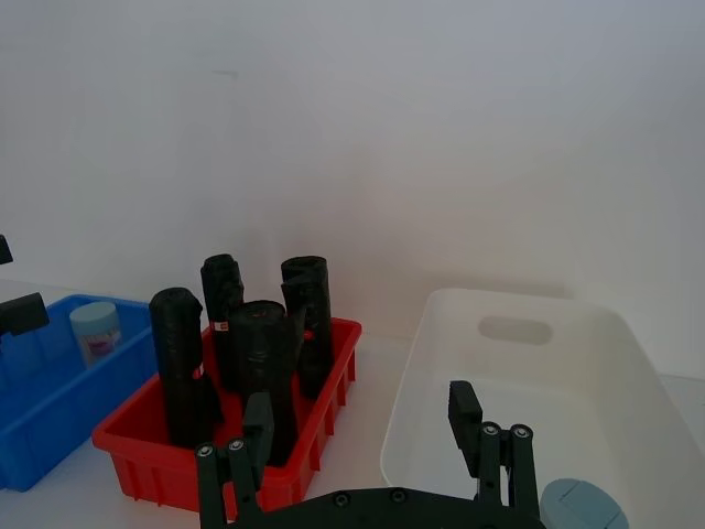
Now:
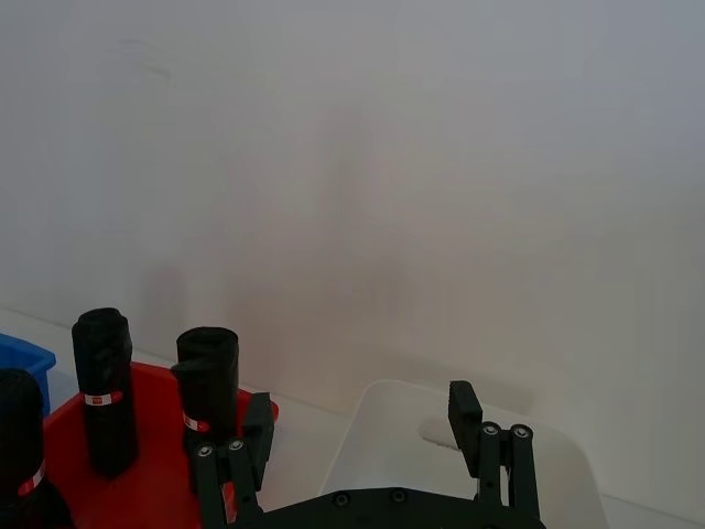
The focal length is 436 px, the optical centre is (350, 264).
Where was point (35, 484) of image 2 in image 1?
[201, 373]
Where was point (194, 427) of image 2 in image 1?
[301, 334]
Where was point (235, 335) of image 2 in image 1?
[324, 259]
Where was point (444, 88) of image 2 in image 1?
[459, 42]
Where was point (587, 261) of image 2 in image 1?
[601, 164]
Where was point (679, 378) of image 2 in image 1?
[699, 253]
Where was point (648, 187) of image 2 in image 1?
[642, 91]
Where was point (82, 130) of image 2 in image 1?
[170, 133]
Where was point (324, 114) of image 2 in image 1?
[365, 82]
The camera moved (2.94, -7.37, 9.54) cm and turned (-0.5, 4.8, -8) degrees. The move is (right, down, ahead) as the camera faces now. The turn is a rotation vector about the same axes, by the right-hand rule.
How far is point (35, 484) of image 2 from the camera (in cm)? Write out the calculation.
In image 1: (201, 373)
Lens distortion: small
With the camera's turn undone = (201, 373) rotated by (0.5, -4.8, 8) degrees = (145, 348)
Parallax in y = 348 − 484 = -136 px
Pixels from centre = 348 − 264 = 84 px
Depth = (focal length × move down − pixels from centre × move ahead) ÷ parallax = (436 × (-7.37) − 84 × 9.54) ÷ (-136) = (-3213.32 − 801.36) ÷ (-136) = -4014.68 ÷ (-136) = 29.5 cm
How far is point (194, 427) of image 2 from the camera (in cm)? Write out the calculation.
In image 1: (301, 334)
Lens distortion: small
With the camera's turn undone = (301, 334) rotated by (0.5, -4.8, 8) degrees = (255, 321)
Parallax in y = 321 − 427 = -106 px
Pixels from centre = 321 − 264 = 57 px
Depth = (focal length × move down − pixels from centre × move ahead) ÷ parallax = (436 × (-7.37) − 57 × 9.54) ÷ (-106) = (-3213.32 − 543.78) ÷ (-106) = -3757.1 ÷ (-106) = 35.4 cm
